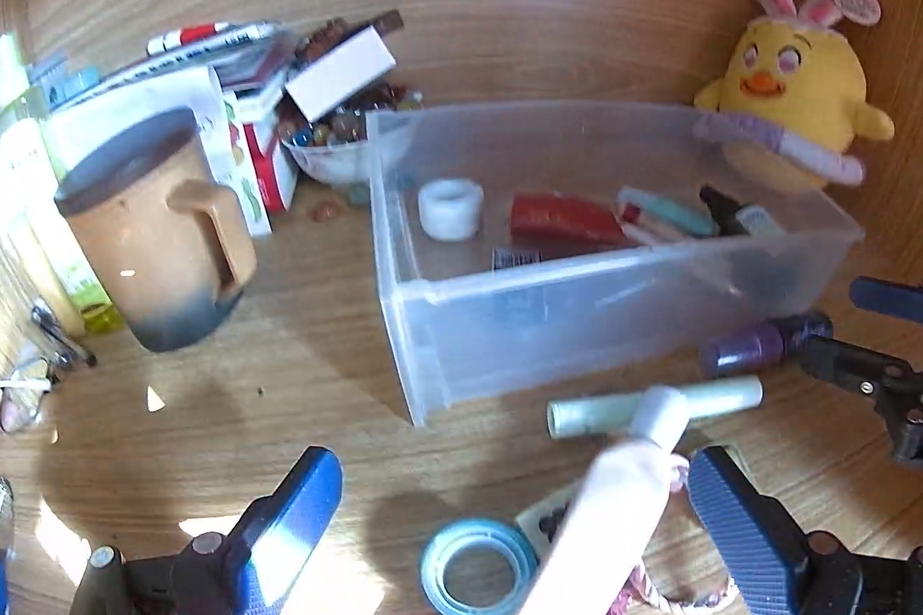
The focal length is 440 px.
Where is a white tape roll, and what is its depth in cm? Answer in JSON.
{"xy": [451, 205], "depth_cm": 24.2}
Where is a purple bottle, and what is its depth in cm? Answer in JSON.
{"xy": [757, 346], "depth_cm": 19.7}
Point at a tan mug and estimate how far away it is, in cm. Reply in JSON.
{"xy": [163, 237], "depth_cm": 14.8}
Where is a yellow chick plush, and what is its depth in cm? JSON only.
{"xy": [793, 71], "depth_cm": 25.8}
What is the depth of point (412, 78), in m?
0.316
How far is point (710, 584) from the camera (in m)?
0.139
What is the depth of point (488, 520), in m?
0.141
